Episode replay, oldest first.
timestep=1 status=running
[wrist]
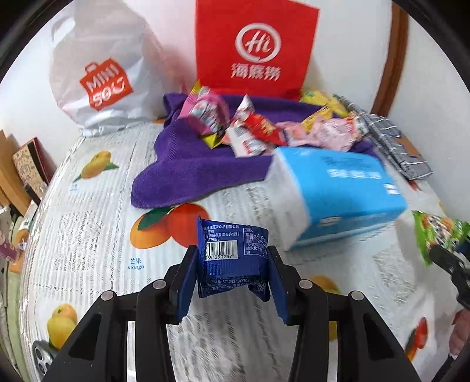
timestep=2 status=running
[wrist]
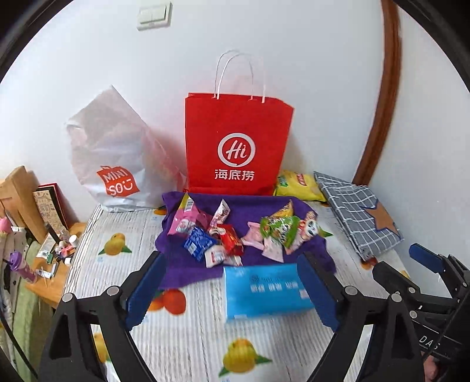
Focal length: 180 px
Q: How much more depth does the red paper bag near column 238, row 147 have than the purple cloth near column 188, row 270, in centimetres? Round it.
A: I'd say 10cm.
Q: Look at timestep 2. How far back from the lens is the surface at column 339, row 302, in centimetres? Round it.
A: Maybe 6cm.
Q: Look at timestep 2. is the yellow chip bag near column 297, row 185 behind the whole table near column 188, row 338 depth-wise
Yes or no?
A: yes
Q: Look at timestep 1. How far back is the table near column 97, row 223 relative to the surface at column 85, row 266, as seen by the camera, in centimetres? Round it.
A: It's 3cm deeper.
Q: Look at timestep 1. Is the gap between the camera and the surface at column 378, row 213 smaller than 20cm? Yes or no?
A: yes
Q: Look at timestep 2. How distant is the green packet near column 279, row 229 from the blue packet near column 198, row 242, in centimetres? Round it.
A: Roughly 16cm.
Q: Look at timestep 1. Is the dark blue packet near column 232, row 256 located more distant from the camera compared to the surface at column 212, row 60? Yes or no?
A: no
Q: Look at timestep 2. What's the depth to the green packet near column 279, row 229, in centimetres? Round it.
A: The depth is 35cm.
